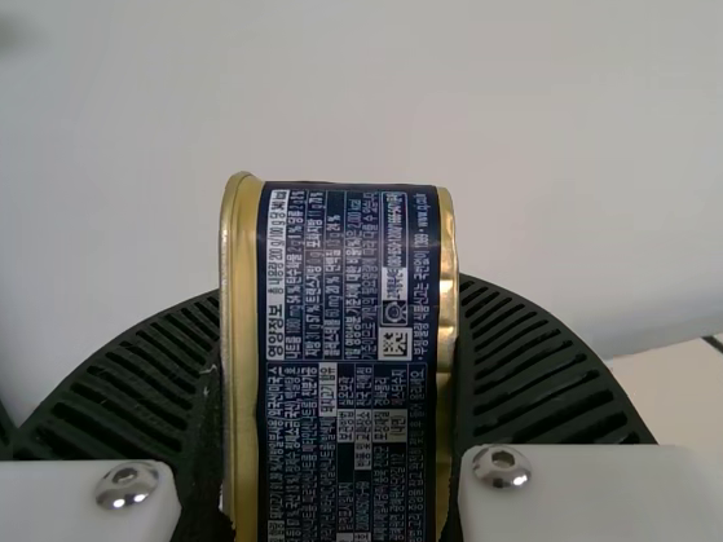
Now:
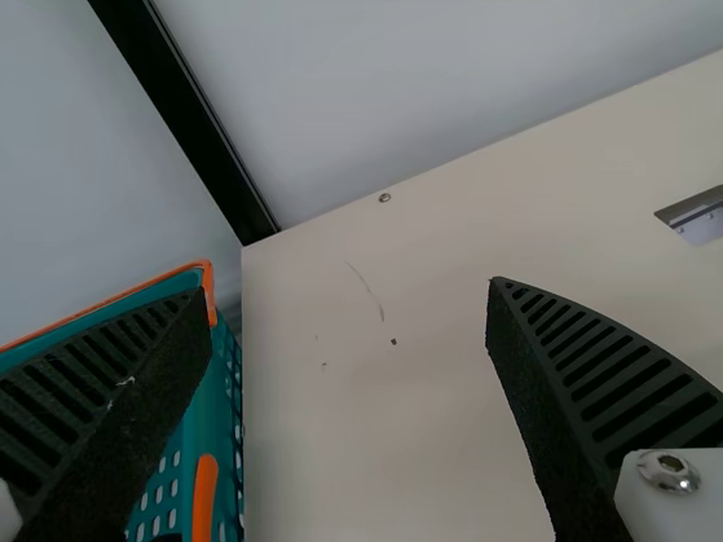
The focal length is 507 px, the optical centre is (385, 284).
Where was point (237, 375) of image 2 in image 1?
out of view
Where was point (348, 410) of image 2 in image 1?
out of view
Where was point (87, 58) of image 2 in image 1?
out of view
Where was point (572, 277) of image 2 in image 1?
out of view
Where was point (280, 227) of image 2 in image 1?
hidden
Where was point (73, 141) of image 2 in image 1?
out of view
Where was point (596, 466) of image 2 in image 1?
on the gripper
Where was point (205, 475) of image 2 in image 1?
out of view
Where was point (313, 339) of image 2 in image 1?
out of view
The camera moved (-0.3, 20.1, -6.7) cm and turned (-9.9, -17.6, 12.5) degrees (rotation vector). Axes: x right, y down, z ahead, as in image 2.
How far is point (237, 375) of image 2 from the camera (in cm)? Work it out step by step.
Match in image 1: out of view, so can't triangulate
Depth ≈ 41.5 cm
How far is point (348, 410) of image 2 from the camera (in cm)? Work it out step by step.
Match in image 1: out of view, so can't triangulate
Depth ≈ 36.1 cm
